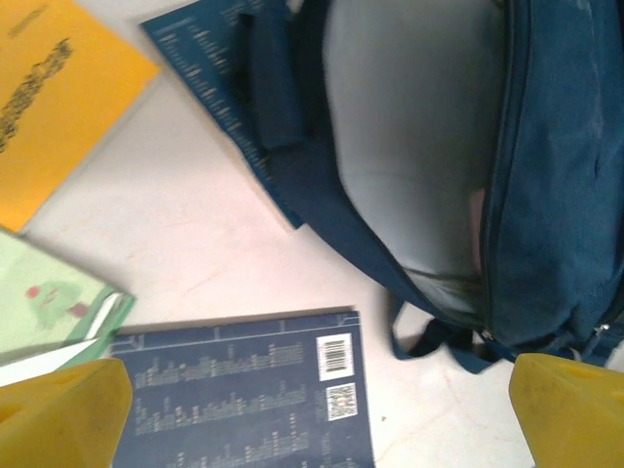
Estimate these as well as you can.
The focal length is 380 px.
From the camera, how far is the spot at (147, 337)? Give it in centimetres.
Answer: 24.9 cm
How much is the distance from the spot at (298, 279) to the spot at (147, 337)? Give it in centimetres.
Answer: 11.7 cm
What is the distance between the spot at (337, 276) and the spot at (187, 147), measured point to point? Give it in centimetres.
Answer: 15.6 cm
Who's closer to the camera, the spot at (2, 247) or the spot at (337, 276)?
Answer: The spot at (2, 247)
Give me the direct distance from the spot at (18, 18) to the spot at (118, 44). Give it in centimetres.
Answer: 5.5 cm
